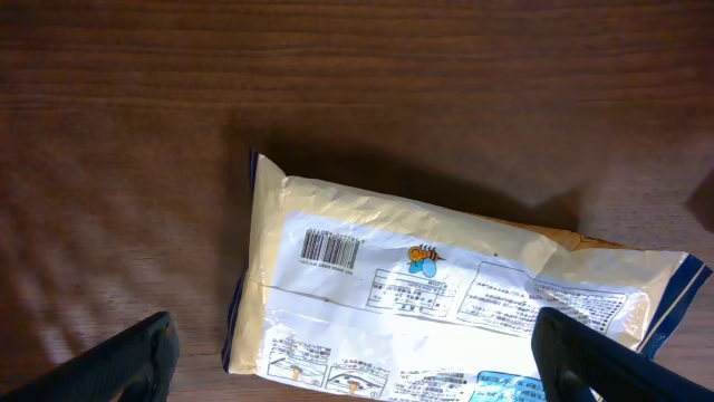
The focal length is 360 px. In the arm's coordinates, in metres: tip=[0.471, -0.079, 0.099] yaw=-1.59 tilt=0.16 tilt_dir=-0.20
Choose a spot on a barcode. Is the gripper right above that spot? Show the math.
Barcode: pixel (328, 247)
Spot straight below the gripper: (352, 230)
Error right in the image: about -0.011 m
Error up in the image: about -0.008 m
Image right, in the arm's axes = (cos(yaw), sin(yaw)) = (cos(-1.59), sin(-1.59)) = (-0.019, -1.000)
Image up, in the arm's axes = (-sin(yaw), cos(yaw)) = (1.000, -0.019)
Move = error right * image right + error up * image up = -0.011 * (-0.019, -1.000) + (-0.008) * (1.000, -0.019) = (-0.008, 0.011) m
Target = tip + move = (0.471, -0.079) + (-0.008, 0.011) = (0.463, -0.068) m
Length of the move = sqrt((-0.008)^2 + 0.011^2) = 0.014 m
Lined up (within 0.02 m)? 0.014 < 0.02, so yes
